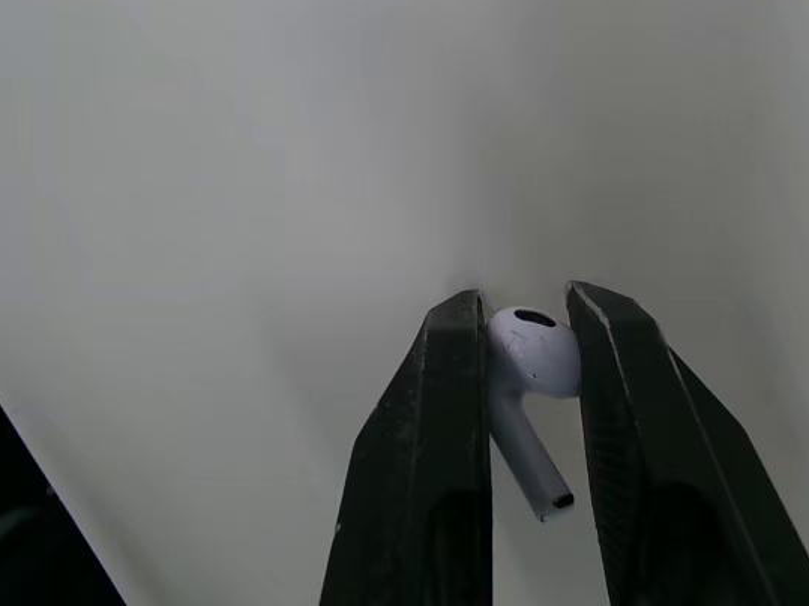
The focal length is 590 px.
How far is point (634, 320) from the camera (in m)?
0.079
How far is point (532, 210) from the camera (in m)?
0.101
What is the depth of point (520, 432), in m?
0.084
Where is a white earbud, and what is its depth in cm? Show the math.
Position in the image: (532, 363)
Endpoints: (533, 309), (536, 516)
Size in the image = √((536 − 533)² + (516 − 309)²) = 207 px
True size ≈ 2.9 cm
Distance = focal length × true size / size in the image = 590 × 2.9 / 207 = 8.3 cm
